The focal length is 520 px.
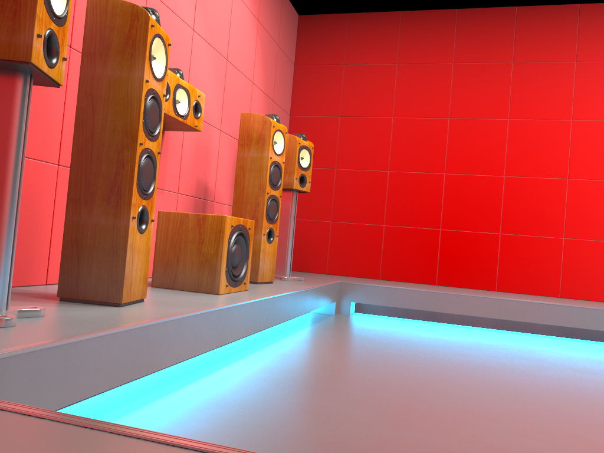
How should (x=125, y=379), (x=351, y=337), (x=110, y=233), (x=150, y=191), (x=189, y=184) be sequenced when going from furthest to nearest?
1. (x=189, y=184)
2. (x=351, y=337)
3. (x=150, y=191)
4. (x=110, y=233)
5. (x=125, y=379)

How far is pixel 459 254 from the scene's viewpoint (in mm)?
4594

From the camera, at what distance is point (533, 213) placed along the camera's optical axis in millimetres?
4449

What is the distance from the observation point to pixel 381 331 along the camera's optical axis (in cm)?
335

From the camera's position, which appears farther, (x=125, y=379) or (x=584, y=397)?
(x=584, y=397)

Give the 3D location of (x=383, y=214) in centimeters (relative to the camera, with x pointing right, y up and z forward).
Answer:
(75, 11, 480)

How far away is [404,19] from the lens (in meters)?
4.85

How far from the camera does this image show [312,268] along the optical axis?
4.95 metres

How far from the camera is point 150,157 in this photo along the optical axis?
186 centimetres

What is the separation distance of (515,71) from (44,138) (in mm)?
3923

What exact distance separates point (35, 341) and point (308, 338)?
1860mm

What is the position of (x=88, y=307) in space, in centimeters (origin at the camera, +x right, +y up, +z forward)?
(-68, -26, 166)

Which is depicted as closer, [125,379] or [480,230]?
[125,379]

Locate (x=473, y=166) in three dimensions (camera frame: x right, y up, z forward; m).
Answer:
(1.51, 0.53, 4.60)

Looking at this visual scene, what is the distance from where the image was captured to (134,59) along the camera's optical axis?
1.76 meters

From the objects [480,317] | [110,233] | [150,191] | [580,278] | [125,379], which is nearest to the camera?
[125,379]

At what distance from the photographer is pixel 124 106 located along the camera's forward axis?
175cm

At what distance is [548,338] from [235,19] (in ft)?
10.4

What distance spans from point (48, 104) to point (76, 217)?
64 centimetres

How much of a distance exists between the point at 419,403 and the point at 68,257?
1.29 meters

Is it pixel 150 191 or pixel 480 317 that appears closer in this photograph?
pixel 150 191

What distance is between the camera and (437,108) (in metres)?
4.72

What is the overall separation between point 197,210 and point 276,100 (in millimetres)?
1724
